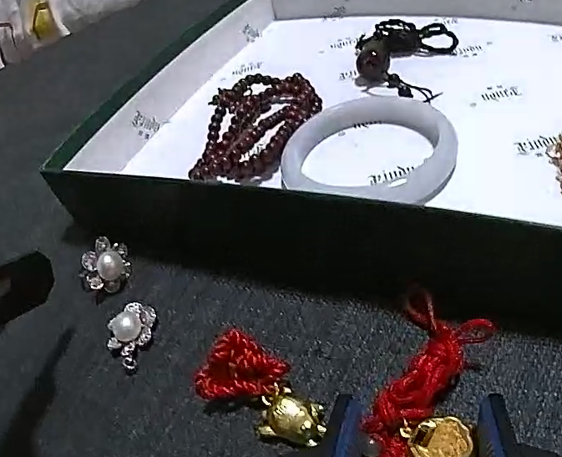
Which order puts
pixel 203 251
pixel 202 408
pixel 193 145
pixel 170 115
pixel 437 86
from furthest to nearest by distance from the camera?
pixel 170 115, pixel 193 145, pixel 437 86, pixel 203 251, pixel 202 408

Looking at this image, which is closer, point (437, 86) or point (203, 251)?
point (203, 251)

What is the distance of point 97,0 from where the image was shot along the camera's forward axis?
0.741 m

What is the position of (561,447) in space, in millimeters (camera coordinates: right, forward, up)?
(68, 105, -54)

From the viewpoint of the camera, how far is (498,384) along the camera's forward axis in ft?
0.405

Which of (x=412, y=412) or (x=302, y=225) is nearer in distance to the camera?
(x=412, y=412)

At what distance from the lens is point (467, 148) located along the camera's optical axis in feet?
0.635

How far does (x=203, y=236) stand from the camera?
0.189 metres

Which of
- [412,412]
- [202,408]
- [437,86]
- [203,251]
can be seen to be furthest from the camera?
[437,86]

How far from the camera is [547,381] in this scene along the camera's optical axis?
11.9 cm

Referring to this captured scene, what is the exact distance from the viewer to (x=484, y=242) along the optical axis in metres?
0.123

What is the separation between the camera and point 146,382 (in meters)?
0.162

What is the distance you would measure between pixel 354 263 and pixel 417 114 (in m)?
0.085

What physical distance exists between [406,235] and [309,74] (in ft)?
0.532

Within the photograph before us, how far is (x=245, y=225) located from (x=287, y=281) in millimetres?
23

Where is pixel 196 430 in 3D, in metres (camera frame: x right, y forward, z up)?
(-0.027, 0.143, -0.058)

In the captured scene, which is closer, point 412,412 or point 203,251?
point 412,412

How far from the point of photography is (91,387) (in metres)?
0.168

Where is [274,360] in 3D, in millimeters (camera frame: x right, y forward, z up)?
(-3, 140, -36)

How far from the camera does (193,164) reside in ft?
0.789

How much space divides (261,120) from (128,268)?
0.094 meters

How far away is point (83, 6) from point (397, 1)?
26.06 inches

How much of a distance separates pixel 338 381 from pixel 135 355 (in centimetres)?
7.4
